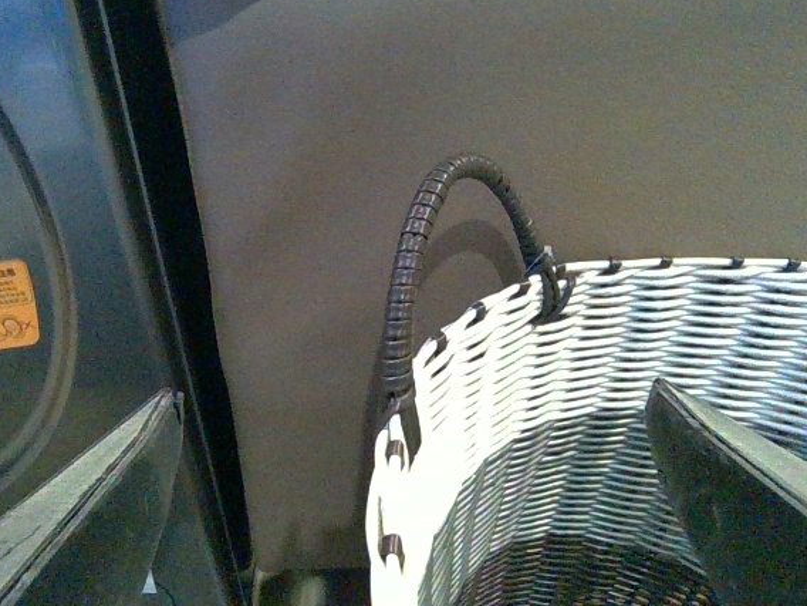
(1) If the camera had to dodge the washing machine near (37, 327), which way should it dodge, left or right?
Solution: right
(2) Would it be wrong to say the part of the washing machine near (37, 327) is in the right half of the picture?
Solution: yes
